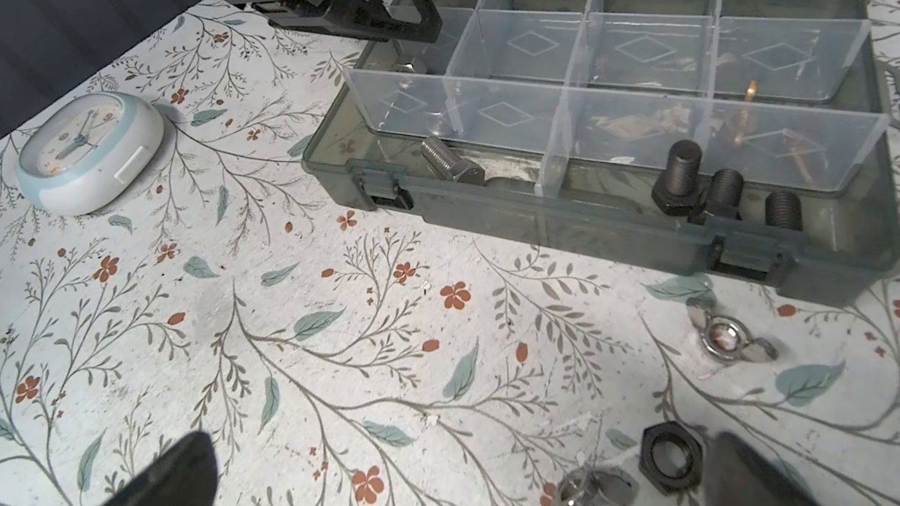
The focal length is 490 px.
Distance from the fingertips to the dark nut located at (673, 483): fifteen centimetres.
The distance from the camera to the grey-green plastic organizer case located at (698, 36) is twenty-eight centimetres.
The grey-green plastic organizer case located at (698, 36) is positioned to the gripper's right.
